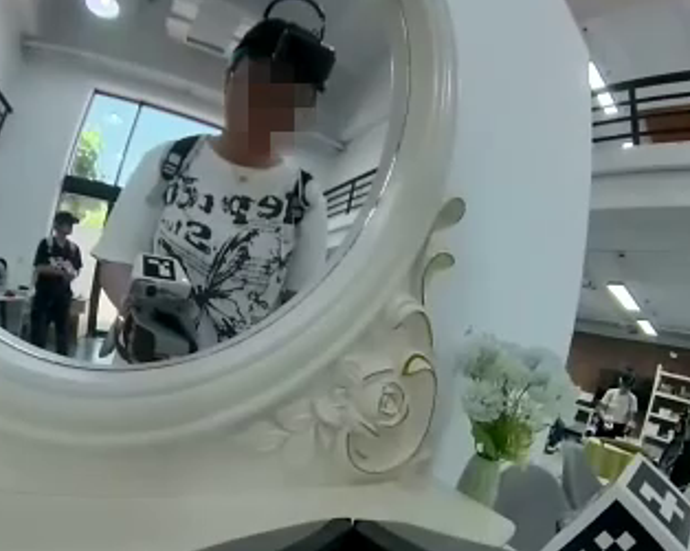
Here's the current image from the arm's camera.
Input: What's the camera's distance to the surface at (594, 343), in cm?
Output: I'd say 427.4 centimetres.
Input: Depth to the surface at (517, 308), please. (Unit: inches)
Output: Roughly 20.4 inches from the viewpoint.
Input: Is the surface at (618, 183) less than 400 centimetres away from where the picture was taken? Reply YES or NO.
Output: YES
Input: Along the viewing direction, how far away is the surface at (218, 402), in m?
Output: Somewhere near 0.221 metres.
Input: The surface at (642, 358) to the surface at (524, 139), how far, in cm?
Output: Roughly 545.0 centimetres.
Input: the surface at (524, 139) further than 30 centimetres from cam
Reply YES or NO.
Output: YES
